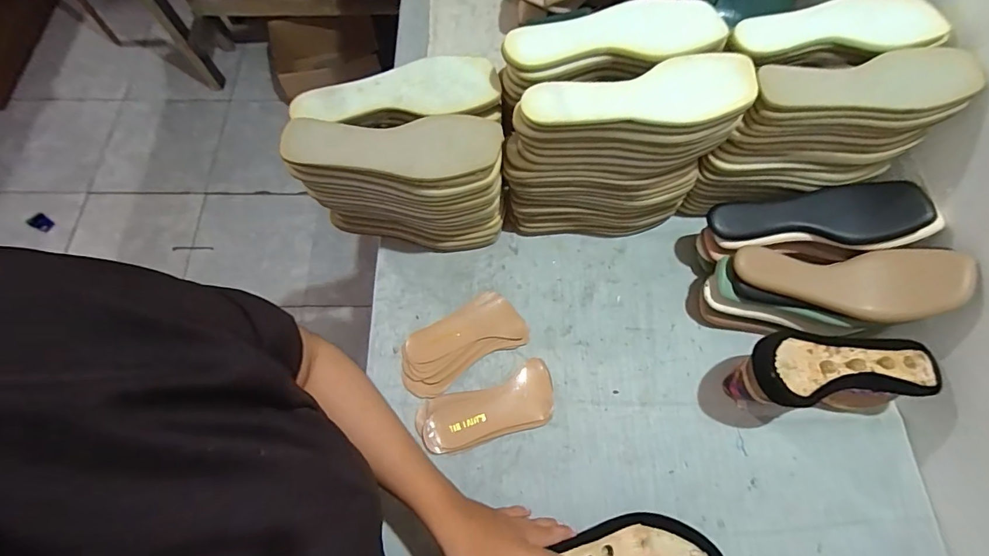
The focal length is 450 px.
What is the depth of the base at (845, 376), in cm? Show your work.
Endpoints: (727, 376), (942, 384)
True size ≈ 26.0 cm
Size in pixels = √((942 - 727)² + (384 - 376)²) = 215 px
Distance = focal length · true size / size in pixels = 450 · 26.0 / 215 = 54.4 cm
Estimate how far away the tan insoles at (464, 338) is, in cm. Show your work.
Endpoints: (403, 384), (520, 315)
True size ≈ 18.3 cm
Size in pixels = √((520 - 403)² + (384 - 315)²) = 136 px
Distance = focal length · true size / size in pixels = 450 · 18.3 / 136 = 60.6 cm
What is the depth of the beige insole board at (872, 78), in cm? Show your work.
Endpoints: (759, 90), (984, 74)
True size ≈ 24.4 cm
Size in pixels = √((984 - 759)² + (90 - 74)²) = 226 px
Distance = focal length · true size / size in pixels = 450 · 24.4 / 226 = 48.6 cm
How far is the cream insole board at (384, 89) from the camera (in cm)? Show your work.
Endpoints: (289, 102), (501, 87)
True size ≈ 25.2 cm
Size in pixels = √((501 - 289)² + (102 - 87)²) = 213 px
Distance = focal length · true size / size in pixels = 450 · 25.2 / 213 = 53.2 cm
